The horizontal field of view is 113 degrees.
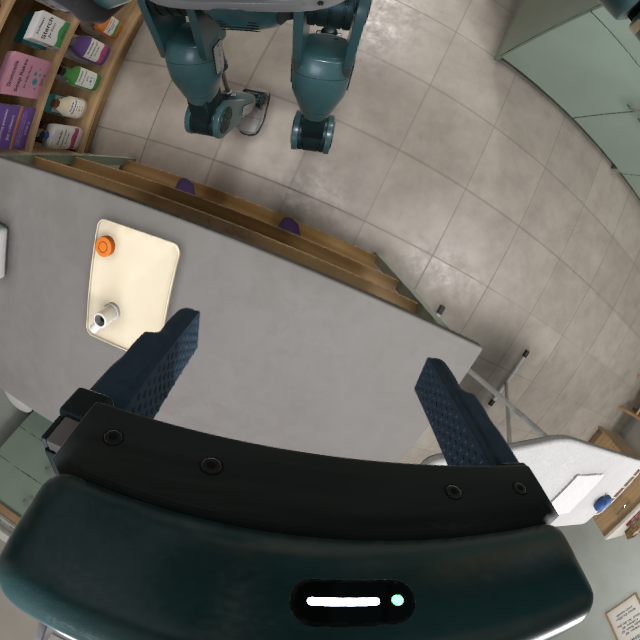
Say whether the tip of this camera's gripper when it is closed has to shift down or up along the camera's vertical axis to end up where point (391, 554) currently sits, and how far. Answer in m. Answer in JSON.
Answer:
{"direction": "down", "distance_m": 0.023}

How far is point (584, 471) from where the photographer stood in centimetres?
67.4

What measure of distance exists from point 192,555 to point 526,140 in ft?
5.41

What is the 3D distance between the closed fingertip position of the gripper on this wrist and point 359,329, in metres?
0.36

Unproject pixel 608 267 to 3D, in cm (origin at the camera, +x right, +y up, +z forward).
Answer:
(166.4, 30.3, 132.2)

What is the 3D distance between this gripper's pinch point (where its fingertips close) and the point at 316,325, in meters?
0.35

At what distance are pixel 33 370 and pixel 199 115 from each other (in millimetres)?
714

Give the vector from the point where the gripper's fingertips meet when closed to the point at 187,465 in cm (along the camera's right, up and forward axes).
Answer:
(-2.1, -1.1, -10.0)

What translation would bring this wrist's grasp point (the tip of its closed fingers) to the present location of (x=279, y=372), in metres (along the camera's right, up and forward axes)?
(-0.065, -0.073, 0.385)

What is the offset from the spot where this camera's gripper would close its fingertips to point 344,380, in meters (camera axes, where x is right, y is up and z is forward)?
(0.045, -0.088, 0.394)

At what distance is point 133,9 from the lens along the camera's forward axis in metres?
0.73

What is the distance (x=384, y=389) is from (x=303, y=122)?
0.58 metres

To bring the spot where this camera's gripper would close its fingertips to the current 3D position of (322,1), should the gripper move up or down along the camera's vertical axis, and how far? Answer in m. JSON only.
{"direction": "up", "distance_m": 0.402}

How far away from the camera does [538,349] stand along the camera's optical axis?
1.51 m

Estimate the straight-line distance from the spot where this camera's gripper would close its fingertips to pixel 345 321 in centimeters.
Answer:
35.3

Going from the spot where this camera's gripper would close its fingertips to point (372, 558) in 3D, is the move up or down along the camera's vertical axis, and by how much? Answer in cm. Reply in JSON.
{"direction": "down", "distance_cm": 2.3}

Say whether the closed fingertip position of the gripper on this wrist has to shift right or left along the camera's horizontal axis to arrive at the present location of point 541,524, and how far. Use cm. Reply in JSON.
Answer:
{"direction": "right", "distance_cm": 5.5}

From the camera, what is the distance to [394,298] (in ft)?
2.40

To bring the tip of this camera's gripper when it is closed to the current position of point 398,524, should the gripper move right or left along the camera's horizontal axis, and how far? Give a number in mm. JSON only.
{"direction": "right", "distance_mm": 17}

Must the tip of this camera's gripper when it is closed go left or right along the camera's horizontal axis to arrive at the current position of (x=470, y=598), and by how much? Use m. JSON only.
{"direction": "right", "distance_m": 0.028}
